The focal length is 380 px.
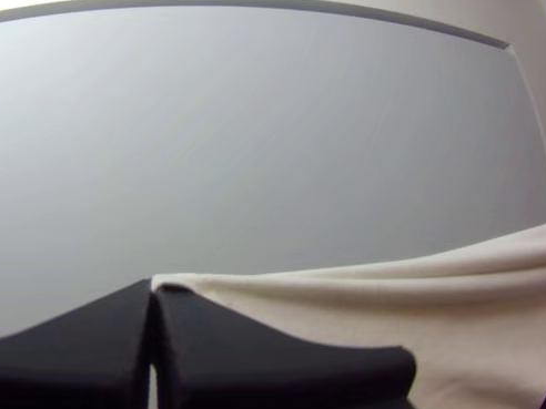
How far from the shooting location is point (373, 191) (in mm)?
811

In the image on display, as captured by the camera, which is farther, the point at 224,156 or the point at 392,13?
the point at 392,13

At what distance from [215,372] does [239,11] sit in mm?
915

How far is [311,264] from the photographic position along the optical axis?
2.448ft

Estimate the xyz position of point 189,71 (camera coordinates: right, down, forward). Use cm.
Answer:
(-16.7, -28.3, 76.3)

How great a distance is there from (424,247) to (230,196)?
17.89 inches

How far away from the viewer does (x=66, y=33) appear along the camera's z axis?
717 mm

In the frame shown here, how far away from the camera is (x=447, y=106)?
915 millimetres

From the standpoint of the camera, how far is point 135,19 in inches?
29.98

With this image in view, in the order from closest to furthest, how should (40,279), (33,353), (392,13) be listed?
(33,353) → (40,279) → (392,13)

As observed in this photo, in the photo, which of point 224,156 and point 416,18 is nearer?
point 224,156

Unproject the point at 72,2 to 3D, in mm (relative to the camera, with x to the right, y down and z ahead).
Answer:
(-448, -495, 733)

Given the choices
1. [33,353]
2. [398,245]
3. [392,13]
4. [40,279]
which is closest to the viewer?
[33,353]

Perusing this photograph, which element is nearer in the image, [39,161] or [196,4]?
[39,161]

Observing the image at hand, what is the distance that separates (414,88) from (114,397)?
0.99m

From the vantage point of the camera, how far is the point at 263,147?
768mm

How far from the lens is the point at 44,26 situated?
0.71m

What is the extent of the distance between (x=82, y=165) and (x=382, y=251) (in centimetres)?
63.7

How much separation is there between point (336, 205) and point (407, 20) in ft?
1.95

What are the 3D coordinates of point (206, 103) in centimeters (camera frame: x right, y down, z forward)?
(-13.0, -20.7, 75.8)

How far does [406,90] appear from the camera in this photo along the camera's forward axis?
34.99 inches

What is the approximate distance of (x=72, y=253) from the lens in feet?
2.11

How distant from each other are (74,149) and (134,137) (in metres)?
0.12
